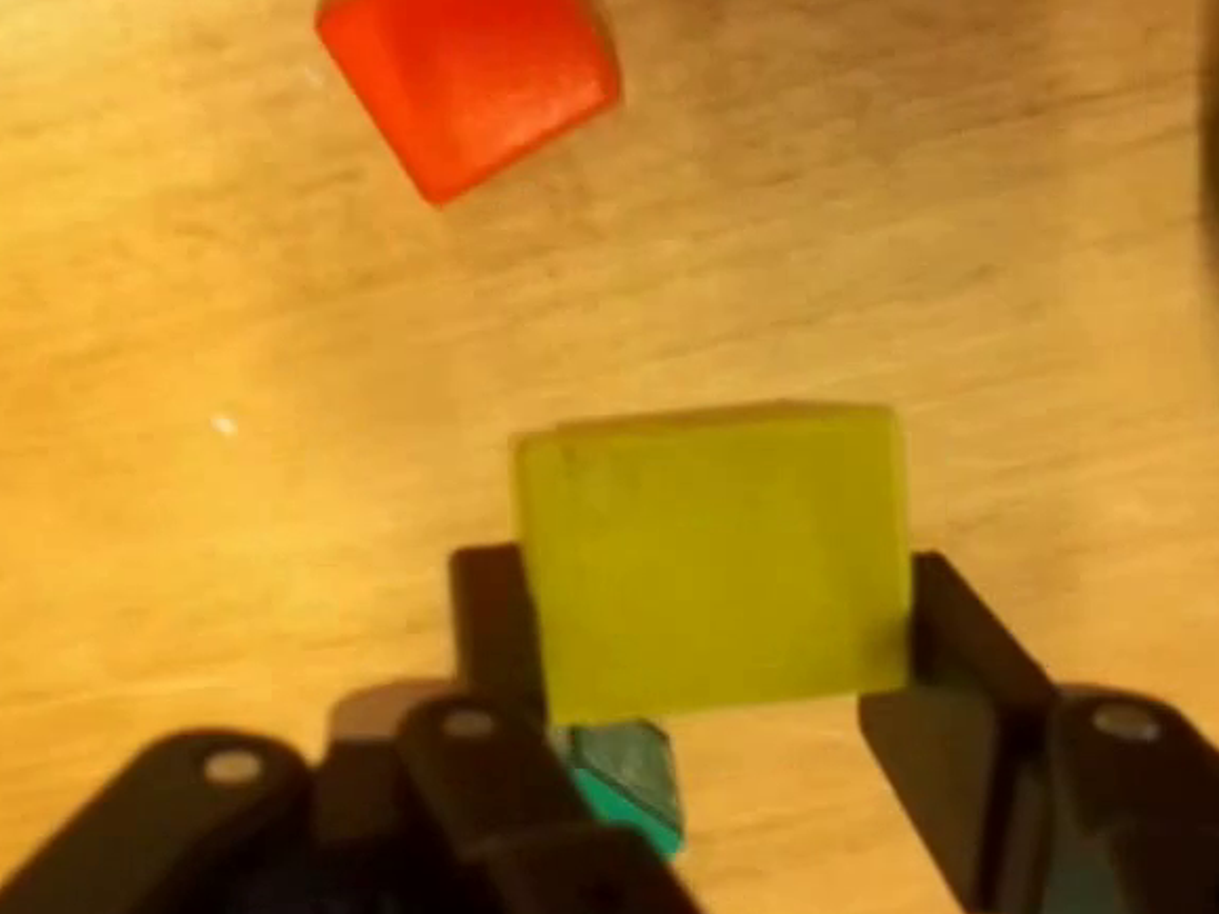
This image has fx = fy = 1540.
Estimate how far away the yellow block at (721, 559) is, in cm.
15.4
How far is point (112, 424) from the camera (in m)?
0.314
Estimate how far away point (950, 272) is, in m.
0.292
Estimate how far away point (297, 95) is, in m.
0.277
